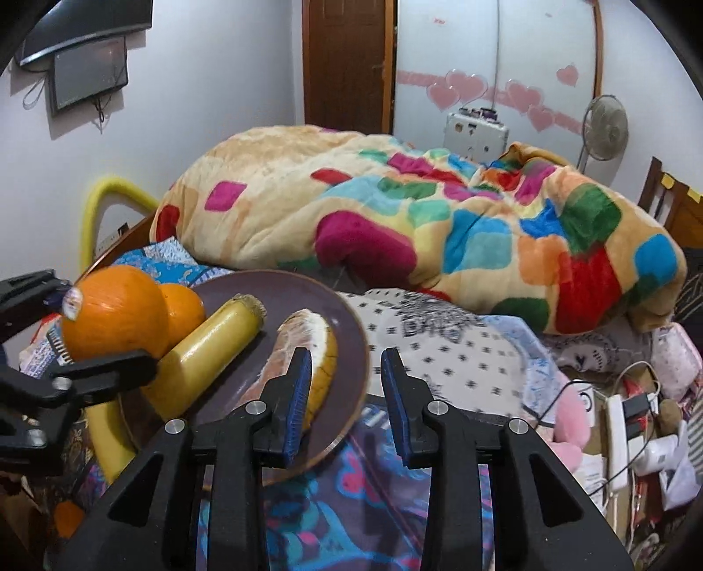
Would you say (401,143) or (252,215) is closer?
(252,215)

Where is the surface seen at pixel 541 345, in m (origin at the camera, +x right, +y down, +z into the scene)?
(0.275, 0.074, 0.300)

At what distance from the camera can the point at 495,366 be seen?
18.4 cm

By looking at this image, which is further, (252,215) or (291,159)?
(291,159)

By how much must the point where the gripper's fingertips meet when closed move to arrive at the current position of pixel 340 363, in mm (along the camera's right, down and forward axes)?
(-3, 13, 51)

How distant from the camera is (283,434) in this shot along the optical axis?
70mm

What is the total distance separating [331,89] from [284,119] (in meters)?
0.537

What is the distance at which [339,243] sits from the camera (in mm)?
378

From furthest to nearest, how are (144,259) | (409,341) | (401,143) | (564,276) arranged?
(401,143) > (564,276) > (144,259) > (409,341)

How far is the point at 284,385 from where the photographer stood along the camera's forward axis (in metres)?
0.090

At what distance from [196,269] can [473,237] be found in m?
0.419

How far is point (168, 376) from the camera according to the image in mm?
137

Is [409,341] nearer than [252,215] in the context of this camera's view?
Yes

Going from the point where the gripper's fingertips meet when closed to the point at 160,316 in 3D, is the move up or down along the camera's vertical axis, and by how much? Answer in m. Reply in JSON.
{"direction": "up", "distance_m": 0.025}

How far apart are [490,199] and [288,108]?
7.988ft

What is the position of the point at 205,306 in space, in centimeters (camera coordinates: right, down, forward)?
(-12.6, 1.3, 22.5)

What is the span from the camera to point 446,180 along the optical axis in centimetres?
69.8

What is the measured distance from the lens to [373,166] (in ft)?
2.185

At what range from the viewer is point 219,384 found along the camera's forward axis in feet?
0.569

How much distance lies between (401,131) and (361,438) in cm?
198.0

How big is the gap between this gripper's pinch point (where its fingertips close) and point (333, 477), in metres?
0.074

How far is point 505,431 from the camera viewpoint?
6.1 centimetres

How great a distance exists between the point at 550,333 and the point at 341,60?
2.637m

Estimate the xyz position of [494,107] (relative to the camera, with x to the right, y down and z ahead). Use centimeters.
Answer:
(100.1, -122.3, 128.8)

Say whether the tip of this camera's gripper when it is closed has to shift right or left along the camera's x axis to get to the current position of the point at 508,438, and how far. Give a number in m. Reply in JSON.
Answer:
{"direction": "right", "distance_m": 0.046}

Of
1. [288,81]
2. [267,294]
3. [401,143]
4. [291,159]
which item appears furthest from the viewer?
[288,81]

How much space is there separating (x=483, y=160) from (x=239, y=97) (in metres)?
1.698
